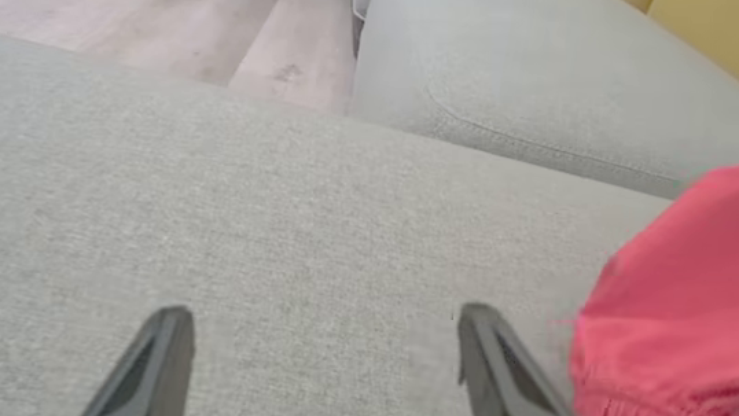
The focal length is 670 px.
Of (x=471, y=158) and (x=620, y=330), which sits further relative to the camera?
(x=471, y=158)

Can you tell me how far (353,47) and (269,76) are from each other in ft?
1.37

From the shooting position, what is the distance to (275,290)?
24.3cm

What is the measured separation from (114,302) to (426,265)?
12.8cm

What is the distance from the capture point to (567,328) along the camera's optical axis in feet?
0.88

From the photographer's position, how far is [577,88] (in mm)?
707

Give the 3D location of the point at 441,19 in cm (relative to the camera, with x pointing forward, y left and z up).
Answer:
(87.2, -8.8, 23.3)

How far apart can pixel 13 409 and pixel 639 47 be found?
37.60 inches

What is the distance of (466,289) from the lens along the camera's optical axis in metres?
0.28

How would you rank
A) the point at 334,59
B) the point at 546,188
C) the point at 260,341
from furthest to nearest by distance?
1. the point at 334,59
2. the point at 546,188
3. the point at 260,341

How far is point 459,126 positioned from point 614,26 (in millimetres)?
562

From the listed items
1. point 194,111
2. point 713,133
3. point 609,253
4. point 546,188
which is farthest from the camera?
point 713,133

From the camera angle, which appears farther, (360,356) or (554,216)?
(554,216)

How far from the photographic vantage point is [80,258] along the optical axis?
23.0cm

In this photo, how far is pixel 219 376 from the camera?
0.20 metres

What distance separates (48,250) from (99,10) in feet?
5.14

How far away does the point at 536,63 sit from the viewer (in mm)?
747

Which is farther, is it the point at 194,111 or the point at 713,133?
the point at 713,133

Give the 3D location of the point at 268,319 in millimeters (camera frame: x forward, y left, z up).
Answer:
(228, 35, -38)

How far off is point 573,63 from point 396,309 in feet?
1.95

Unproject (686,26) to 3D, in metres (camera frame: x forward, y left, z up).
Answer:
(1.422, -0.632, 0.361)

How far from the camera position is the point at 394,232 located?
30.1cm

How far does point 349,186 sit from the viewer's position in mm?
331
